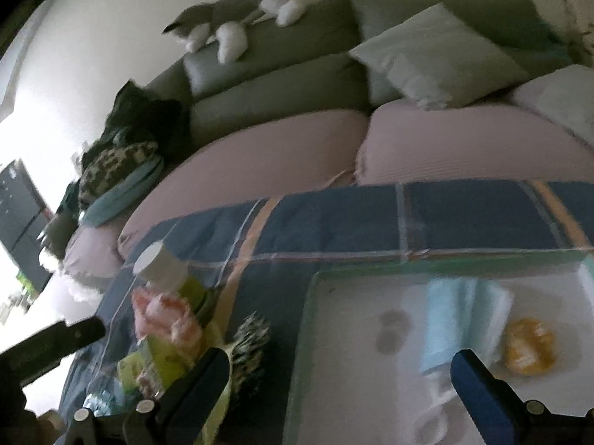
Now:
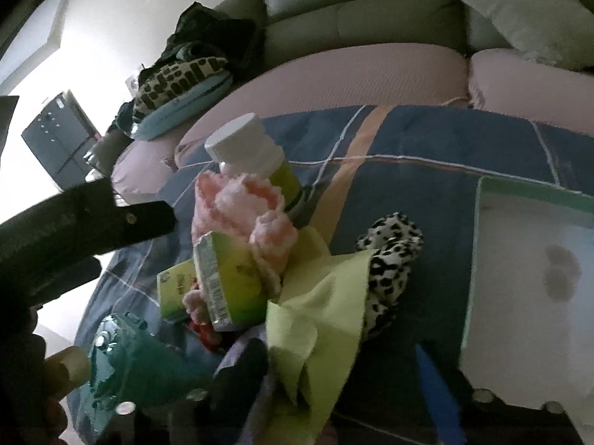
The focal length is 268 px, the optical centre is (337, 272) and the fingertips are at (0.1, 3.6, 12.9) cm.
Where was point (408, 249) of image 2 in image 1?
[255, 340]
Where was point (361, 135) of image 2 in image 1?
[250, 236]
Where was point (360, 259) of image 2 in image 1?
[228, 349]
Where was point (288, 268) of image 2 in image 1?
[200, 352]
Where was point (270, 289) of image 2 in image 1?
[188, 369]
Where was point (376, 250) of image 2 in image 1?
[238, 342]
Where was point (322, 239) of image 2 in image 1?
[219, 331]
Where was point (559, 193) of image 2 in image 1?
[389, 267]
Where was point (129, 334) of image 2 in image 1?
[105, 406]
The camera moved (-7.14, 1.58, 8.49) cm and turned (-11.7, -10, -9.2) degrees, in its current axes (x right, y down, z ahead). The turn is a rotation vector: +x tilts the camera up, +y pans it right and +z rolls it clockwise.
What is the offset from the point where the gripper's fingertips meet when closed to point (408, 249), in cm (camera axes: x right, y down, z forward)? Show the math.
In image 1: (255, 340)
Lens distortion: too large to triangulate
Depth ≈ 13.7 cm
Right of the camera ≈ 3.8 cm
Down from the camera ≈ -1.2 cm
Offset = (right, down, depth) − fingertips = (3.8, -1.2, 13.7) − (0.1, 3.6, 12.9) = (3.7, -4.8, 0.8) cm
Would closing now pinch that exact spot? no
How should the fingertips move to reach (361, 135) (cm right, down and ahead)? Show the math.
In image 1: (250, 236)
Lens distortion: too large to triangulate
Depth ≈ 27.6 cm
Right of the camera ≈ 2.8 cm
Down from the camera ≈ -15.7 cm
Offset = (right, down, depth) − fingertips = (2.8, -15.7, 27.6) − (0.1, 3.6, 12.9) = (2.7, -19.3, 14.7) cm
Would closing now pinch that exact spot? no
